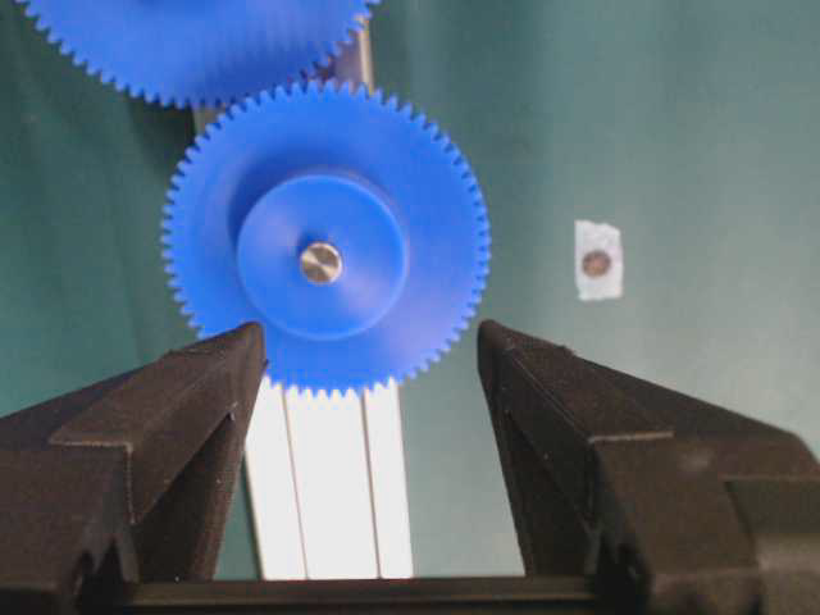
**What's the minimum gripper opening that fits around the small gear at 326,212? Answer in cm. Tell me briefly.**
The small gear at 326,212 is approximately 10.2 cm in width.

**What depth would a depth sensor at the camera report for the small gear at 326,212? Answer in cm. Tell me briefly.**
In this image, the depth of the small gear at 326,212 is roughly 24.2 cm.

